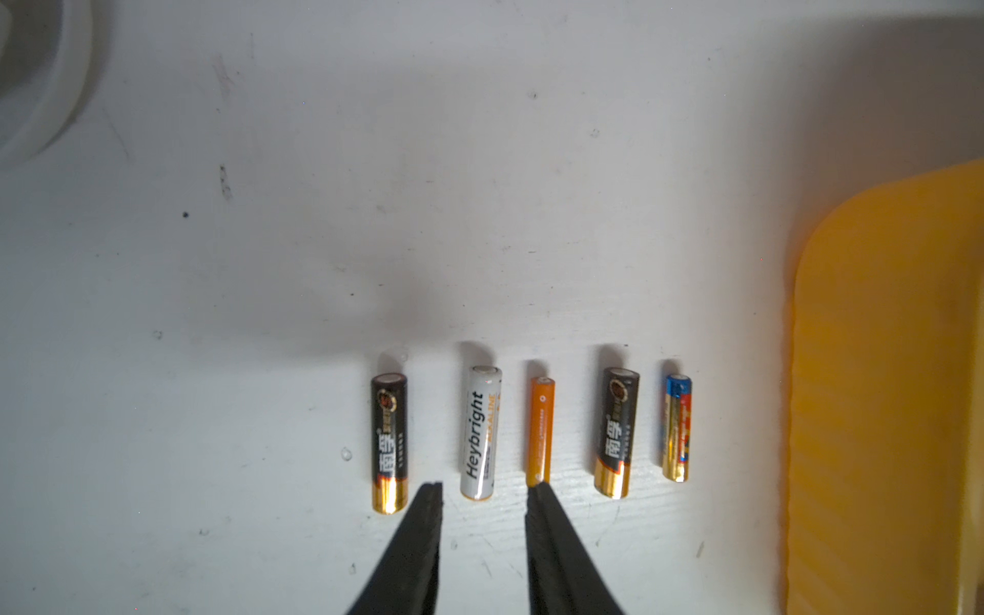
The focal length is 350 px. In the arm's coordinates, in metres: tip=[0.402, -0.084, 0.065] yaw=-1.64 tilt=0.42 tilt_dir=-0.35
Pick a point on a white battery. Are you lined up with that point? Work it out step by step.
White battery: at (480, 432)
Going straight down, the gripper lands at: (476, 434)
Offset right in the image ≈ 0.001 m
Offset up in the image ≈ 0.001 m
Image right, in the arm's axes = (cos(yaw), sin(yaw)) = (cos(-1.64), sin(-1.64)) = (-0.069, -0.998)
Image up, in the arm's axes = (-sin(yaw), cos(yaw)) = (0.998, -0.069)
Move = offset right × image right + offset up × image up = 0.001 × (-0.069, -0.998) + 0.001 × (0.998, -0.069) = (0.001, -0.001) m
Goal = tip + move = (0.402, -0.084) + (0.001, -0.001) = (0.403, -0.085) m
Length of the move = √(0.001² + (-0.001)²) = 0.001 m
Lined up (within 0.02 m)? 0.001 < 0.02, so yes
